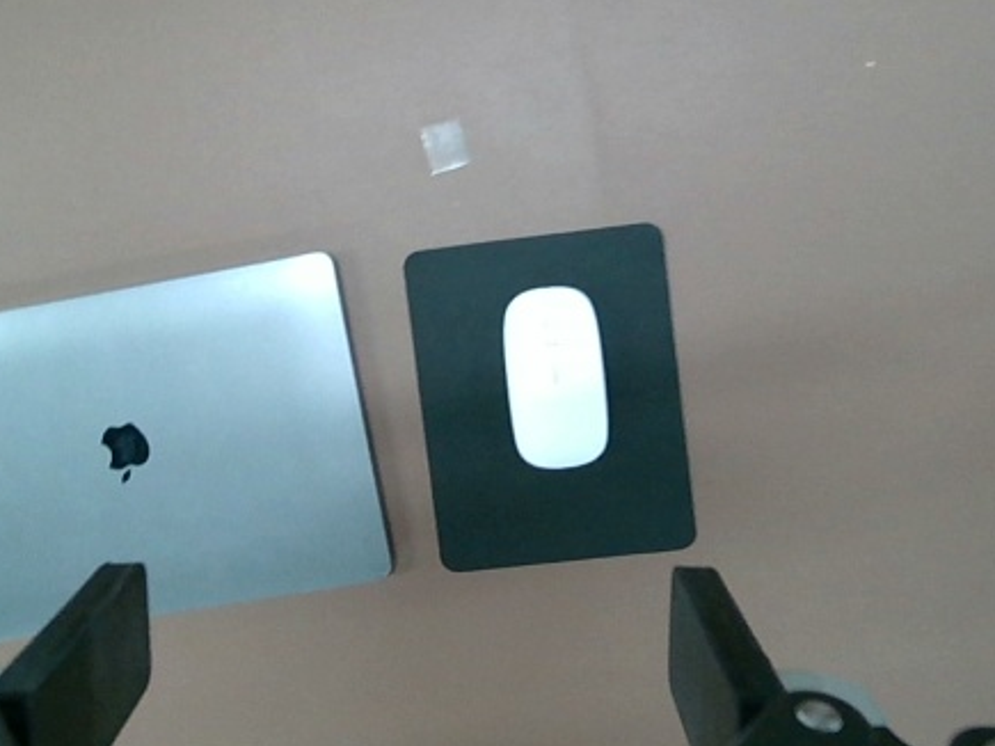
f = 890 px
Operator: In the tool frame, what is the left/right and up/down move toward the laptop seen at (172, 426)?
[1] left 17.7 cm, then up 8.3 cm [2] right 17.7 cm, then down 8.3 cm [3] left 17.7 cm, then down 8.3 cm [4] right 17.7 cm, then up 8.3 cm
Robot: 3
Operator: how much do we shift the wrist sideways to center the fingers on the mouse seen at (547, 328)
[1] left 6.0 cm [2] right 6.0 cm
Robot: 2
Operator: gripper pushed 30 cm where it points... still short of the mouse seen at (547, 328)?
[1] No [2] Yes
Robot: 2
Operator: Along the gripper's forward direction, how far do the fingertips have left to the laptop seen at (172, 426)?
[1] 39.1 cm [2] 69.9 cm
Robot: 1
